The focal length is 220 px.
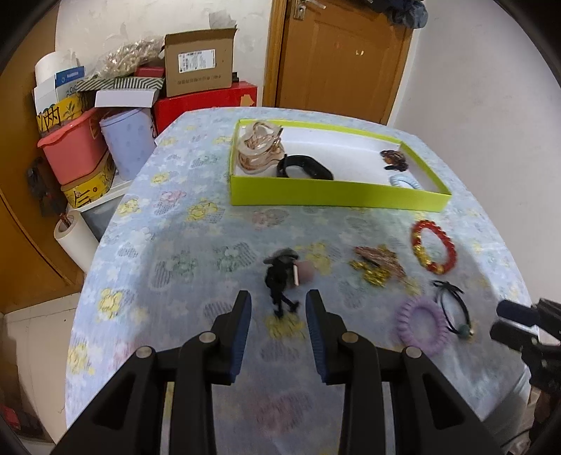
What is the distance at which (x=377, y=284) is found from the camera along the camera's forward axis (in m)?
0.158

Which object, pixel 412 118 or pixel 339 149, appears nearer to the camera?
pixel 339 149

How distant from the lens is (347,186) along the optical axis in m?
0.192

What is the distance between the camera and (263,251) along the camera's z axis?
0.170 m

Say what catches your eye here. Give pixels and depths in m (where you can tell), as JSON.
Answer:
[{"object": "lime-green tray", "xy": [337, 197], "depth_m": 0.203}, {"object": "purple coil tie", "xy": [423, 326]}, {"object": "gold brooch", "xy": [377, 263], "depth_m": 0.168}, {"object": "red bead bracelet", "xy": [434, 250]}, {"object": "paper roll", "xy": [75, 242]}, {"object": "pink tub", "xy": [74, 147]}]

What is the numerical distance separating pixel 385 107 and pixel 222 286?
1.530 metres

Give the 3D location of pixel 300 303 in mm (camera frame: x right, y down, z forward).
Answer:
(16, 44, 146)

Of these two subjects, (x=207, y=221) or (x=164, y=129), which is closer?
(x=207, y=221)

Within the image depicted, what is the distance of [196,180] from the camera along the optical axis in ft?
0.730

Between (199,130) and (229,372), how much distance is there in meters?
0.360

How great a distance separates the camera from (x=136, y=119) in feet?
1.621

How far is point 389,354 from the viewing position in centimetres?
6.8

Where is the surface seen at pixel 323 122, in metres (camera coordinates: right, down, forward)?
(0.092, -0.238, 0.381)

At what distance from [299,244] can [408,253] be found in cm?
11.0

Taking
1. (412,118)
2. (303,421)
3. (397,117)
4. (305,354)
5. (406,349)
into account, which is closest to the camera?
(406,349)

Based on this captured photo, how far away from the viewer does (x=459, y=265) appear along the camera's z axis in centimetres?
18.0

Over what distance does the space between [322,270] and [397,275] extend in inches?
2.77

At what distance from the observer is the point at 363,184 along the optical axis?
0.629ft
